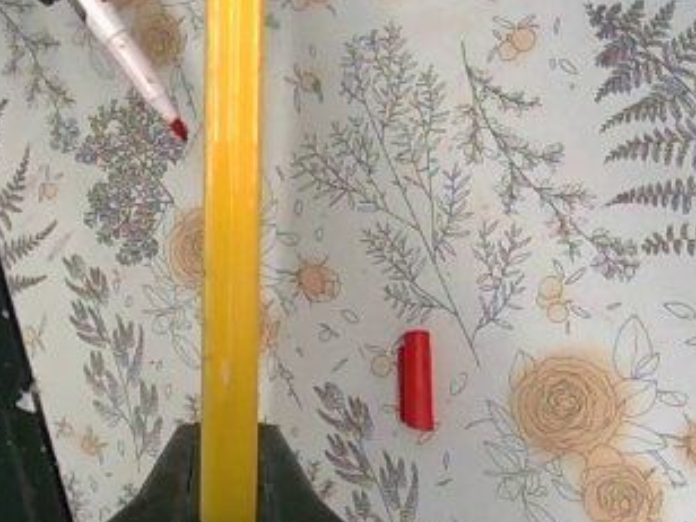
> The can: less than 680 mm from camera?
Can not found.
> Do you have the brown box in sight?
No.
> Guess how far the red cap is from the lens. Measure in millimetres. Digits only.
376
